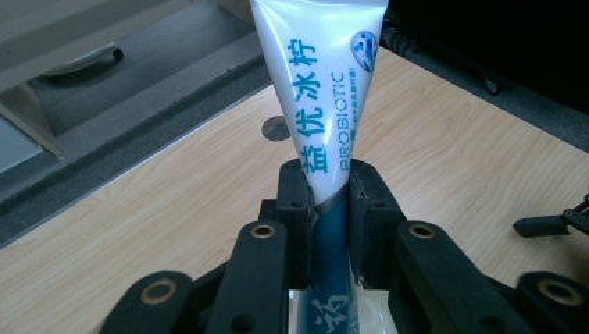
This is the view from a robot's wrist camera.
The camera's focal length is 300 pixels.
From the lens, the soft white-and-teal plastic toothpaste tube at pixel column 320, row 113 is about 88 mm away.
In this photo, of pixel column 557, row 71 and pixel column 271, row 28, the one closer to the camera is pixel column 271, row 28.
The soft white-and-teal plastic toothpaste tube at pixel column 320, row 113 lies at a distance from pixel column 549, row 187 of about 387 mm.
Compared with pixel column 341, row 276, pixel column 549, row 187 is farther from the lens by 252 mm.
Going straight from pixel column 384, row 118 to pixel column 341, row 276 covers 370 mm.
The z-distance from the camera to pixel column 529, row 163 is 365 mm.
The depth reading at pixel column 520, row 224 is 304 mm.
